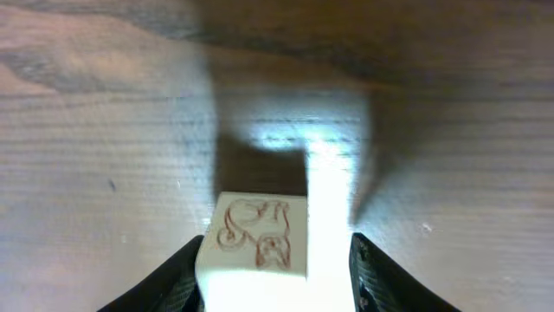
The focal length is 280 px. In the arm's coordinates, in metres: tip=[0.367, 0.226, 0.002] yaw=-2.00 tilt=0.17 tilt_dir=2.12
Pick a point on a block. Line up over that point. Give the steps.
Block: pixel (251, 269)
Where the gripper would land: (273, 257)
Error right in the image ~ -0.004 m
Error up in the image ~ 0.016 m (as if seen from straight overhead; perspective puts the point's pixel below the landing spot)
Image right, in the arm's axes = (cos(yaw), sin(yaw)) = (cos(-2.00), sin(-2.00)) = (-0.416, -0.909)
Image up, in the arm's axes = (-sin(yaw), cos(yaw)) = (0.909, -0.416)
Move = error right * image right + error up * image up = -0.004 * (-0.416, -0.909) + 0.016 * (0.909, -0.416) = (0.016, -0.003) m
Goal = tip + move = (0.367, 0.226) + (0.016, -0.003) = (0.383, 0.223) m
Length of the move = sqrt(0.016**2 + (-0.003)**2) = 0.016 m
Lined up before the move (within 0.02 m)? 0.016 < 0.02, so yes
